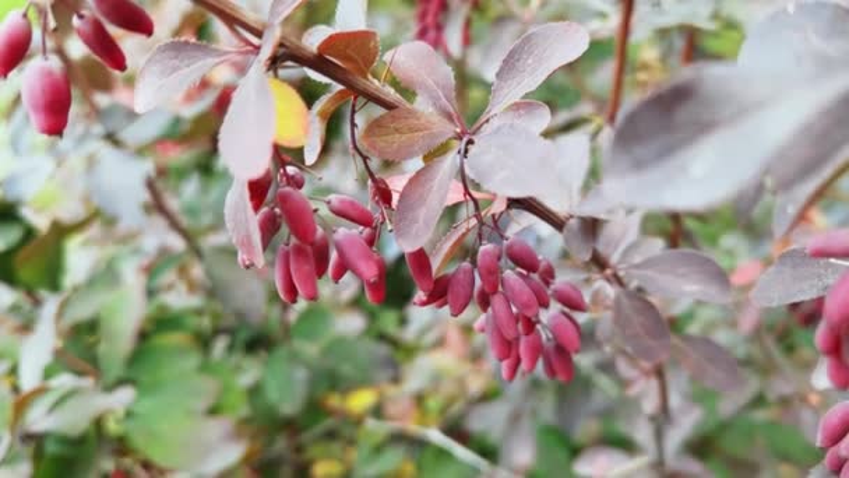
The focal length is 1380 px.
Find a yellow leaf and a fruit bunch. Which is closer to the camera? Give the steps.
Yellow leaf: pixel (289, 115), depth ≈ 26.1 cm
Fruit bunch: pixel (510, 305), depth ≈ 29.7 cm
Depths: 26.1 < 29.7
Closer to the camera: yellow leaf
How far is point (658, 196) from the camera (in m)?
0.20
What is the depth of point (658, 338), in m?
0.35
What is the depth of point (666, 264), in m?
0.34
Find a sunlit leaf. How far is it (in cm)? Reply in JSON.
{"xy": [405, 133], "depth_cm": 28.6}
